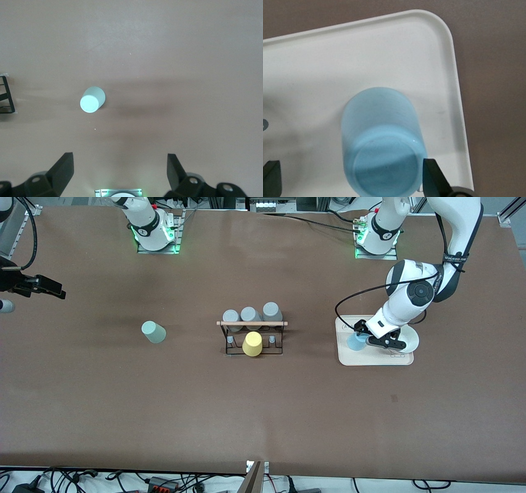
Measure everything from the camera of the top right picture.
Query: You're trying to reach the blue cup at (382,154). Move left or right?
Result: right
